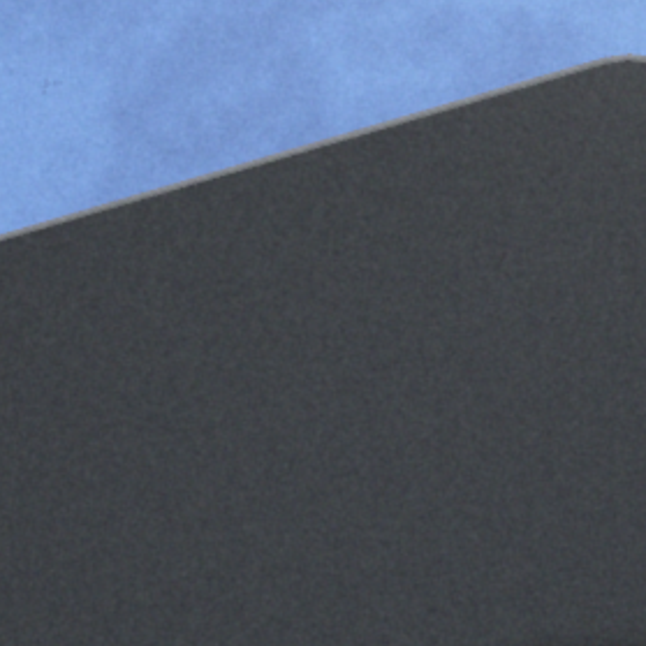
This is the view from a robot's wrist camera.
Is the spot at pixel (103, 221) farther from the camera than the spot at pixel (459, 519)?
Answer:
yes
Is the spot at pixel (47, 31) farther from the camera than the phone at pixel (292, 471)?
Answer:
yes
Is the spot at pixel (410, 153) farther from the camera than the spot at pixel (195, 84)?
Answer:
no
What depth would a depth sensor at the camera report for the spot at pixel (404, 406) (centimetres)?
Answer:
11.5
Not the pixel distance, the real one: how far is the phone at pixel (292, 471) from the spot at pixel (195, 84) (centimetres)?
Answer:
5.8
